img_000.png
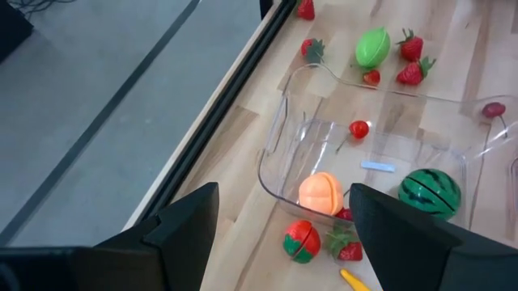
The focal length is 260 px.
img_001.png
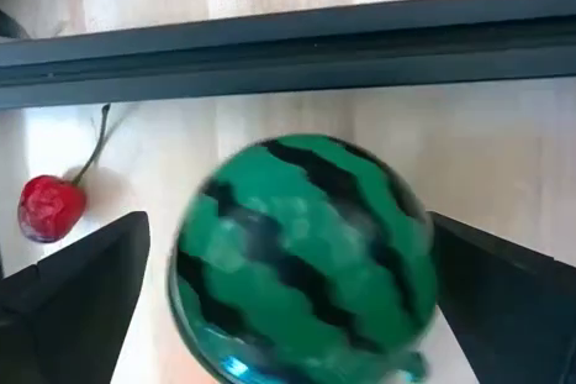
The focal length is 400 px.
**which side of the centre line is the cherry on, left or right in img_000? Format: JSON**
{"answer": "right"}

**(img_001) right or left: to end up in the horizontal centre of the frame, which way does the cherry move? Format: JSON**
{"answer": "right"}

